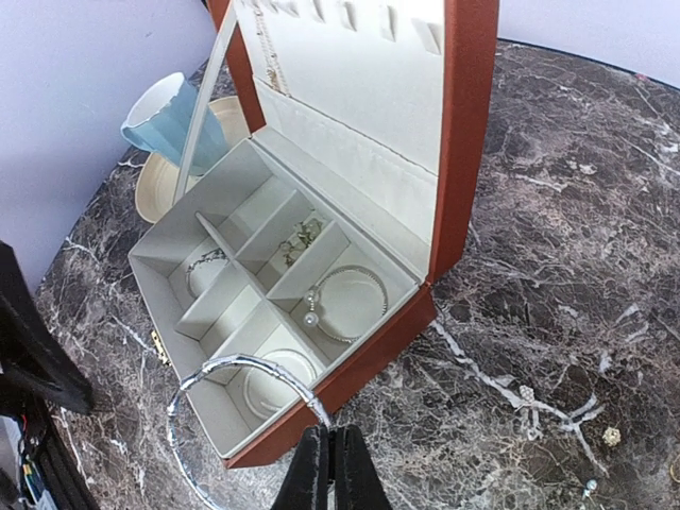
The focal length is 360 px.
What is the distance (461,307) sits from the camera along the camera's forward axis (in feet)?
0.82

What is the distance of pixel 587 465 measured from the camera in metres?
0.17

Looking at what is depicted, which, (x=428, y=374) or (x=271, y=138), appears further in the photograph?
(x=271, y=138)

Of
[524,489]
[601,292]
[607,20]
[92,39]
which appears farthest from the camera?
[92,39]

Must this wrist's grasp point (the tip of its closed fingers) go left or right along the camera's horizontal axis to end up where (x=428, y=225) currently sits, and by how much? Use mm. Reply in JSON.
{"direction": "right", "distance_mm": 56}

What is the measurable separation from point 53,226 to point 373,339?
2.093 feet

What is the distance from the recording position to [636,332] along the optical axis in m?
0.19

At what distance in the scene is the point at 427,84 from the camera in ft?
0.45

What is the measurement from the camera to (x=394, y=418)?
0.23 metres

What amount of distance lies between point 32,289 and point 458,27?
765 millimetres

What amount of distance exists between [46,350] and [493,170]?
1.072 ft

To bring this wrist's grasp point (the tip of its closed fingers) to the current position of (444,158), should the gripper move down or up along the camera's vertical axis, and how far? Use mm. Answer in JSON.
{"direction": "up", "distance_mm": 90}

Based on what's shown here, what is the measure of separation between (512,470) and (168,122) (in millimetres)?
419

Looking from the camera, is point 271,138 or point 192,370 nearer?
point 192,370

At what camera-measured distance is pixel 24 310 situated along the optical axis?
0.10 m

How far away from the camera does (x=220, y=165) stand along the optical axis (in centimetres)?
32.6

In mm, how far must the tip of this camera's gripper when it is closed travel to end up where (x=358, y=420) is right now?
163

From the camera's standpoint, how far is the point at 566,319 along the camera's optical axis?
21.7 centimetres

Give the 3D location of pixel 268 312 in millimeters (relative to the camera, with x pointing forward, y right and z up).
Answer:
(277, -48, -44)

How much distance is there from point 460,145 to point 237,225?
0.27m

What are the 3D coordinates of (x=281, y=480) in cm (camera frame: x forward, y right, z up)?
(23.8, -3.7, -17.0)

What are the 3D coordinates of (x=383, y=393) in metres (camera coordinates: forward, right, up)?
(0.244, 0.038, -0.097)

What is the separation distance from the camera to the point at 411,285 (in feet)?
0.69

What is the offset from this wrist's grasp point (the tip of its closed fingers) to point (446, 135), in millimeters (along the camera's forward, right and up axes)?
(32, 43, 97)

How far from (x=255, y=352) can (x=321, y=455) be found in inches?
8.75

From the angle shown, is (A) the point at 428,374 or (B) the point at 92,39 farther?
(B) the point at 92,39

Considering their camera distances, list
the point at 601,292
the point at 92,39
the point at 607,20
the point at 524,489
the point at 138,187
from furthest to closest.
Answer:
the point at 92,39
the point at 138,187
the point at 607,20
the point at 601,292
the point at 524,489
